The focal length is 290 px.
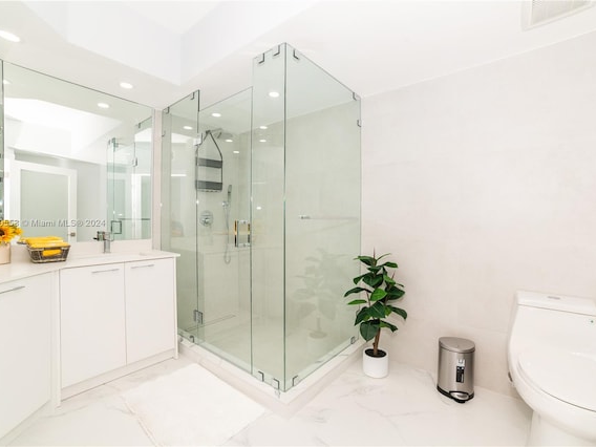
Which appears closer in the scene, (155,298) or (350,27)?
(350,27)

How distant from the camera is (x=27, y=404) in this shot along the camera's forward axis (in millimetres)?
1560

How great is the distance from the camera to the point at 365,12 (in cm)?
154

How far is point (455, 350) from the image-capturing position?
1.88 metres

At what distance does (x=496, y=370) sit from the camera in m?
1.94

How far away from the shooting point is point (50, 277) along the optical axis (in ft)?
5.77

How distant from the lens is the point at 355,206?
256cm

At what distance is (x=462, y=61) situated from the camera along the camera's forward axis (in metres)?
1.96

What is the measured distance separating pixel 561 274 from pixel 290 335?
1742 mm

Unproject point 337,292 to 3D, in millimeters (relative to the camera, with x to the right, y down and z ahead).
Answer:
(332, 573, 2374)

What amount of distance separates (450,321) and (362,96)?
2.02 metres

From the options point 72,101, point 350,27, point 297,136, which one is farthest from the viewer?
point 72,101

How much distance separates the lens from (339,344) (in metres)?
2.40

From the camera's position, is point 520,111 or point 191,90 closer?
point 520,111

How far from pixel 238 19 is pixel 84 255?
2.16 metres

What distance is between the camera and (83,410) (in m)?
1.77

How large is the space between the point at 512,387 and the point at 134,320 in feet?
8.87

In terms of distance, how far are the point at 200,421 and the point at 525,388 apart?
5.66 feet

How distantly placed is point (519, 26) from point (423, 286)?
1.78 meters

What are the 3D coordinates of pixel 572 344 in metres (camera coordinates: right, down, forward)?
(1.51, 0.67, 1.53)

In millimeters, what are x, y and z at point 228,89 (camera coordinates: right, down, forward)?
(-589, -1138, 2453)

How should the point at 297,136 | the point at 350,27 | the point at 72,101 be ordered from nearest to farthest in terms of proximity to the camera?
the point at 350,27 < the point at 297,136 < the point at 72,101

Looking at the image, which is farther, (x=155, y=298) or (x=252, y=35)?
(x=155, y=298)
